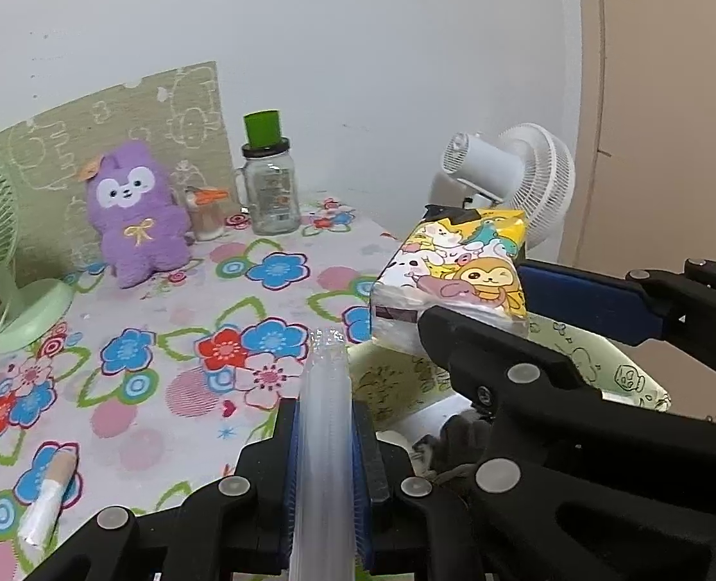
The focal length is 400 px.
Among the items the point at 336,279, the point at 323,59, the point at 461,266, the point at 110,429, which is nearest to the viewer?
the point at 461,266

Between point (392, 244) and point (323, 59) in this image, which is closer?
point (392, 244)

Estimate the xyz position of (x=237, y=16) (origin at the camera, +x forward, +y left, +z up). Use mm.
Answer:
(525, 189, 465)

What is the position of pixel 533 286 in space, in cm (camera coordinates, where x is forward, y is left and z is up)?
(12.8, -6.1, 0.2)

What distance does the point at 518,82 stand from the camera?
893 millimetres

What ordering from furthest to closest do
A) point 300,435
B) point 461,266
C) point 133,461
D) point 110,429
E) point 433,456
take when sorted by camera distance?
point 110,429 → point 133,461 → point 433,456 → point 461,266 → point 300,435

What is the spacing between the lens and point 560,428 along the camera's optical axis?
0.06 m

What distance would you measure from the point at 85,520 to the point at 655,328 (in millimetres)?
380

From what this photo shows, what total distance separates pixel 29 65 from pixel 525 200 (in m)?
0.93

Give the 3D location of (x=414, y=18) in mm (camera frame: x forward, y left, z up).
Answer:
(678, -132, 566)

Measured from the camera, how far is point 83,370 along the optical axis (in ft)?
1.22

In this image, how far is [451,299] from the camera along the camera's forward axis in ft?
0.38

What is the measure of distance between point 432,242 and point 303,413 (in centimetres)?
7.5

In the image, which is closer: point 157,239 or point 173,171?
point 157,239

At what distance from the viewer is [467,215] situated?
6.36 inches

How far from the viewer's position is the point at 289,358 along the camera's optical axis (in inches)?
15.05

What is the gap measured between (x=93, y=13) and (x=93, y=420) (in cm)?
59.1

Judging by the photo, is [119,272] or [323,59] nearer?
[119,272]

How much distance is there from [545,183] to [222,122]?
0.61 metres

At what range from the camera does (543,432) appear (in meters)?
0.06

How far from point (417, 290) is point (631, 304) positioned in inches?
2.66

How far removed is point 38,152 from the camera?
1.483 ft

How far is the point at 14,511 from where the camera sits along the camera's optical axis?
0.21 metres
